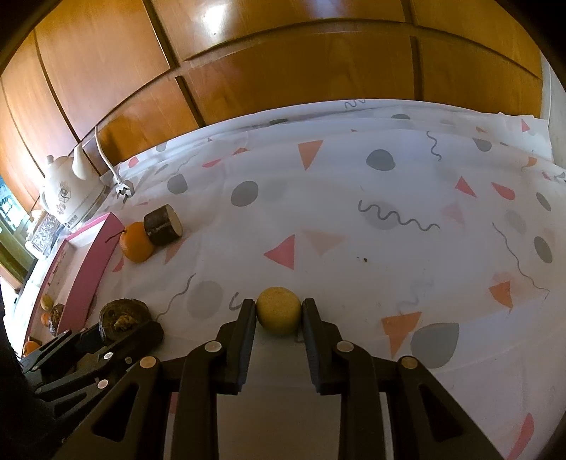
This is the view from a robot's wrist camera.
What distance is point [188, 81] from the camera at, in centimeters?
27.2 cm
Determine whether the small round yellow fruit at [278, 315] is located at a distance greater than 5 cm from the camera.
yes
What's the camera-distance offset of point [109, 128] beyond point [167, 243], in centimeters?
13.7 cm
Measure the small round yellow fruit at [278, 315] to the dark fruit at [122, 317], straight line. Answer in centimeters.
11.1 cm
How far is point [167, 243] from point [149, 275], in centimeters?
3.7 cm
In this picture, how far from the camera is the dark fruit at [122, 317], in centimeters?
11.9 cm
